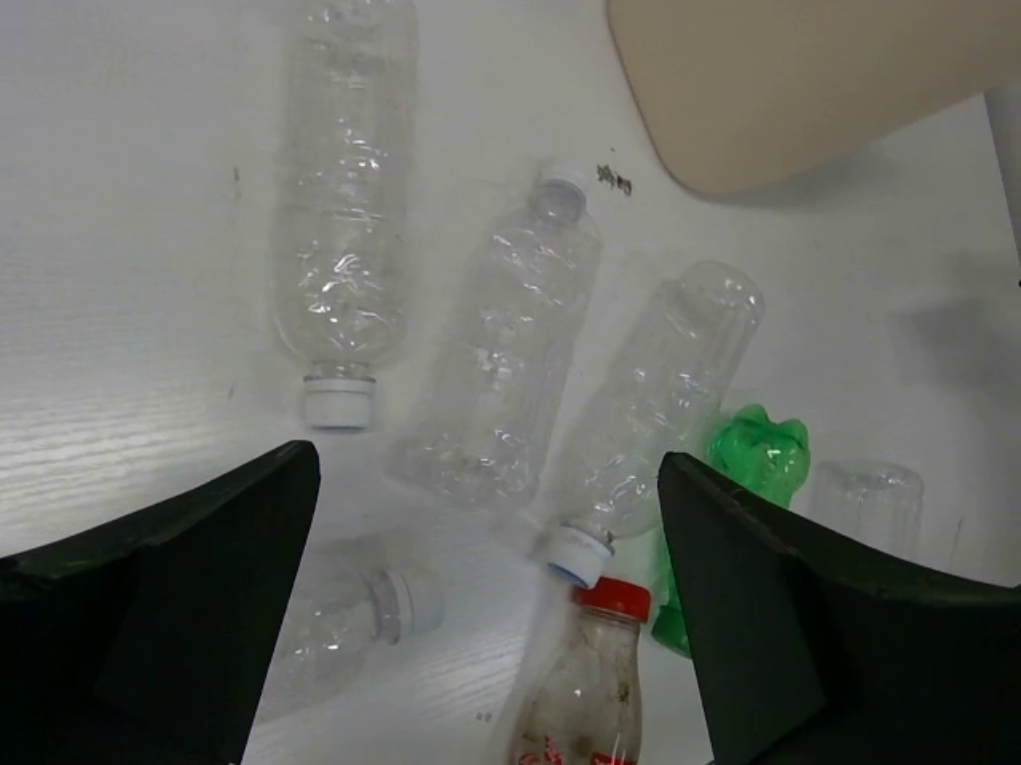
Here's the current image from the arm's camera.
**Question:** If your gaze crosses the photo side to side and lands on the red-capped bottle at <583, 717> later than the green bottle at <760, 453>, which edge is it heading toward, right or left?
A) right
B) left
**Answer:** B

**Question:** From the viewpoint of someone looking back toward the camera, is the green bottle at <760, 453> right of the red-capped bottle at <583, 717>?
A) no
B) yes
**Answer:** A

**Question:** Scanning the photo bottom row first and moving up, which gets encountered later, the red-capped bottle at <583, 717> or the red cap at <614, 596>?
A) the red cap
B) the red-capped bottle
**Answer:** A

